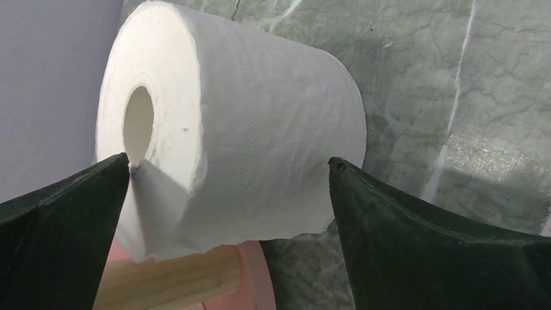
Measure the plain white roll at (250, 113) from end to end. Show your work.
Actual size ≈ 14.3 cm
Edges: (96, 140), (360, 95)
Size in the image = √((360 - 96)² + (140 - 95)²) = 268 px
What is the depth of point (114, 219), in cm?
13.4
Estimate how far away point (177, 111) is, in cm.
12.5
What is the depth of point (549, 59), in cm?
12.0
